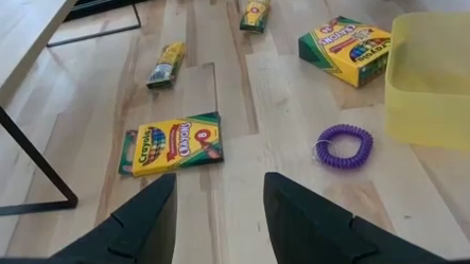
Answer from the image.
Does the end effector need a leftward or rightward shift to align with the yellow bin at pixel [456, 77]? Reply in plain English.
Right, as far as I can tell.
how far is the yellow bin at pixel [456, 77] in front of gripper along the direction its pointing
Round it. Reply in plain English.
About 26 cm.
